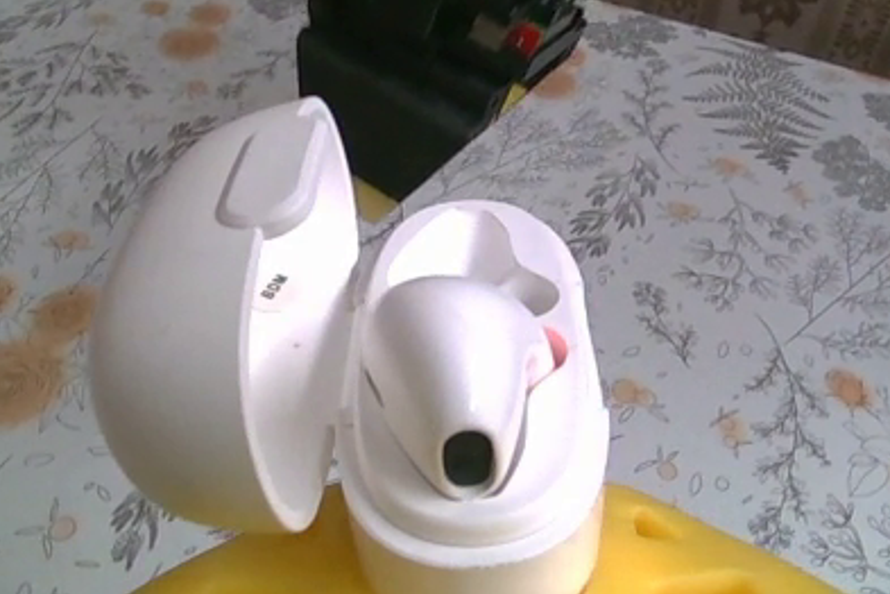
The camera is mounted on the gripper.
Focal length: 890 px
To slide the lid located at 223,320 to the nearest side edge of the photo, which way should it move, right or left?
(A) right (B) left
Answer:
B
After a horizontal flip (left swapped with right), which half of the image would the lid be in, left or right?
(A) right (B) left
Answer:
A
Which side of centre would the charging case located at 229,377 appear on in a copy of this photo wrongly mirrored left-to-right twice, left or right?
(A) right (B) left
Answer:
B
